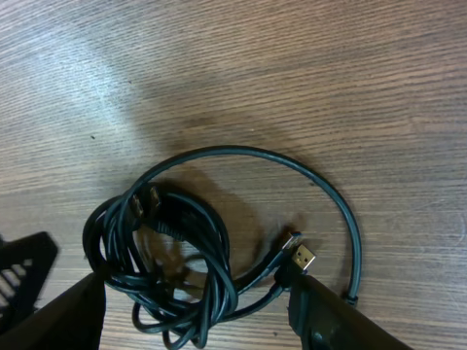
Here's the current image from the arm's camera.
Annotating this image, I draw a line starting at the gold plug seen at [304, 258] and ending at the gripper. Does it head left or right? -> left
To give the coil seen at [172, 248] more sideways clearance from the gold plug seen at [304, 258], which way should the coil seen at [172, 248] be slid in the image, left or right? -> left
